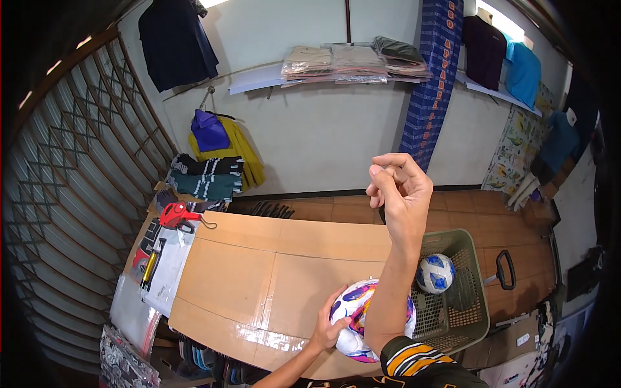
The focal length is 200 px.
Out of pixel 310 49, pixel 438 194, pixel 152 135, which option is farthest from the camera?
pixel 438 194

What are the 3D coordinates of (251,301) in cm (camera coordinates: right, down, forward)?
(-16.9, 31.5, 53.3)

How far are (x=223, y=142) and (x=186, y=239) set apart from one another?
0.814 metres

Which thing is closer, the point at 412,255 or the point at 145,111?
the point at 412,255

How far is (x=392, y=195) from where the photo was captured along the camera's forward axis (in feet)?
0.709

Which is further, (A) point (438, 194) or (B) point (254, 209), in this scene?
(A) point (438, 194)

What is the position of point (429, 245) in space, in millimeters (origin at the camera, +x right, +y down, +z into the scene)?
(612, 234, 833)

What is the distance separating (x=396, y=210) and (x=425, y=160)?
4.833 ft

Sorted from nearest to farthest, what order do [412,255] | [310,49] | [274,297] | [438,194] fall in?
[412,255] < [274,297] < [310,49] < [438,194]

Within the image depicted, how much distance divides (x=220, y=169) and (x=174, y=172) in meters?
0.334

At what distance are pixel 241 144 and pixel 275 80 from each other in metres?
0.564

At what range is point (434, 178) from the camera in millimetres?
1555

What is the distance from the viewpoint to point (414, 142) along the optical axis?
1169 millimetres

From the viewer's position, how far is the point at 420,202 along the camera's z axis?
0.706ft

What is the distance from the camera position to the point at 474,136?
1.212 meters

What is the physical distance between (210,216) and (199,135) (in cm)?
80.4

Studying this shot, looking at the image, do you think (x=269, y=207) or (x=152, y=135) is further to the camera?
(x=152, y=135)

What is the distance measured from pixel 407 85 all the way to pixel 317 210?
134.3 cm

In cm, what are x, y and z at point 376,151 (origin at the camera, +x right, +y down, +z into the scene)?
(59.3, -40.1, 159.4)

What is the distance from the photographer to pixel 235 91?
103.3 centimetres

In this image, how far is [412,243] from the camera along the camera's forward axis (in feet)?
0.740

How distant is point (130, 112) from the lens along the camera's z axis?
3.711 ft

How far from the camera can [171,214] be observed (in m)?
0.719
